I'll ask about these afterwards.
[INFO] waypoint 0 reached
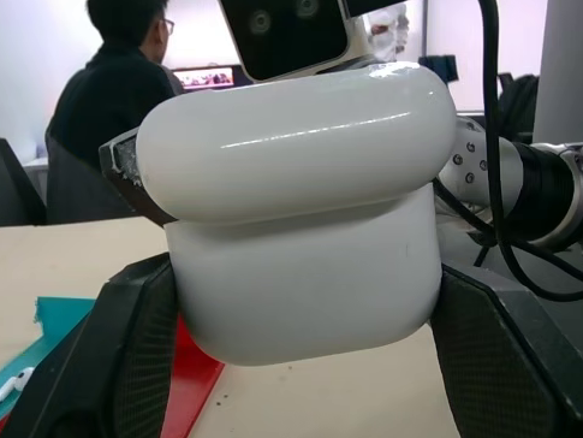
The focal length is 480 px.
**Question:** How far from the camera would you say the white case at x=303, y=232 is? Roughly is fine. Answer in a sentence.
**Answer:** The scene depth at the white case at x=303, y=232 is 8 cm.

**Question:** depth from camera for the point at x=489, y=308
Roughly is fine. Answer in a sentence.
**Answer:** In this image, the depth of the point at x=489, y=308 is roughly 7 cm.

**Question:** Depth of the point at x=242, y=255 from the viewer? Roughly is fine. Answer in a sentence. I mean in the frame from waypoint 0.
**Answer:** Measured from the camera, the point at x=242, y=255 is 8 cm away.

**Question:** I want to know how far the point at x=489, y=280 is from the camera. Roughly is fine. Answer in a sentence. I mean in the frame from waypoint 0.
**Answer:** The point at x=489, y=280 appears at a camera distance of 8 cm.

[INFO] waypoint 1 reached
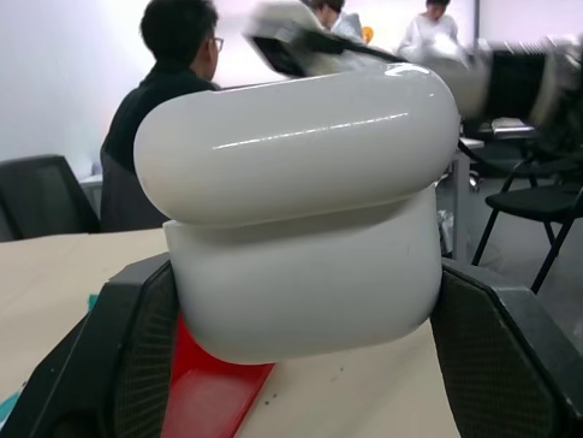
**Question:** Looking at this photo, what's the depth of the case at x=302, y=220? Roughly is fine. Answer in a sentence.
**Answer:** The estimated depth of the case at x=302, y=220 from the camera is 8 cm.

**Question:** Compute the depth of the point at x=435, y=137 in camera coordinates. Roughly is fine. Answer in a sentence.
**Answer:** The range from the camera to the point at x=435, y=137 is 8 cm.

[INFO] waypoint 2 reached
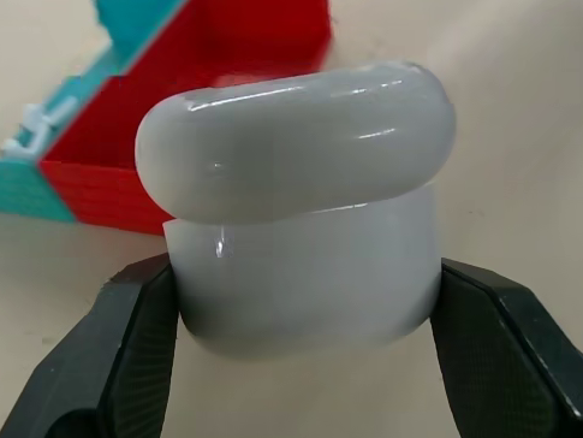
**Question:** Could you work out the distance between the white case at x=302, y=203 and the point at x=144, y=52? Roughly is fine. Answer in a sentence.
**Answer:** As the crow flies, the white case at x=302, y=203 to the point at x=144, y=52 is 24 cm.

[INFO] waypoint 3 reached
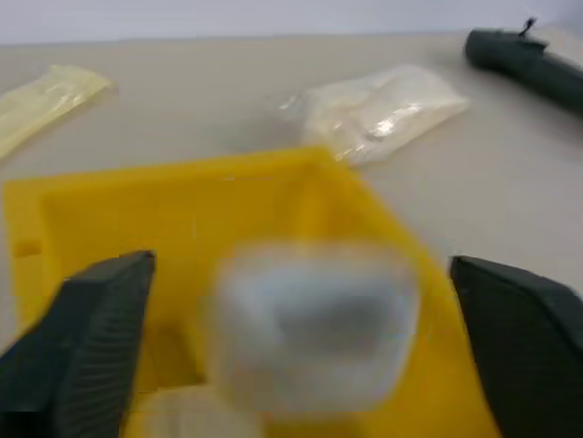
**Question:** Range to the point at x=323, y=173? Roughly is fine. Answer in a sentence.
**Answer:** From the lens, the point at x=323, y=173 is about 18 cm away.

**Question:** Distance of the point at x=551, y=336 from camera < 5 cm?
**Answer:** No

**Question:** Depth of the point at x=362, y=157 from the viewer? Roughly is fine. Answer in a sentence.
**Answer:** In this image, the depth of the point at x=362, y=157 is roughly 36 cm.

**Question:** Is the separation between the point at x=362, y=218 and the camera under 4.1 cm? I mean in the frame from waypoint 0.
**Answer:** No

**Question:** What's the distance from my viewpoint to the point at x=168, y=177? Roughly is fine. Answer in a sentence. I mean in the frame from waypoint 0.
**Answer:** Seen from the camera, the point at x=168, y=177 lies at a depth of 7 cm.

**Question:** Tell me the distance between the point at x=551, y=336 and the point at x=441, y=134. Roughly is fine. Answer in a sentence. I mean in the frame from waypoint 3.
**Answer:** distance from the point at x=551, y=336 to the point at x=441, y=134 is roughly 39 cm

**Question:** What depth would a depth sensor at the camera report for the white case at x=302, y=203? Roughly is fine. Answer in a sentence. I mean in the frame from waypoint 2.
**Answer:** Seen from the camera, the white case at x=302, y=203 lies at a depth of 8 cm.

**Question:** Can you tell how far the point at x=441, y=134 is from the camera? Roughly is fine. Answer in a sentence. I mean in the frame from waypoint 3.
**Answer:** The point at x=441, y=134 appears at a camera distance of 43 cm.

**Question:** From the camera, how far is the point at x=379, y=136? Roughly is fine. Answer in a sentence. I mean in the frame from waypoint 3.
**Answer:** Looking through the camera, the point at x=379, y=136 is about 36 cm away.

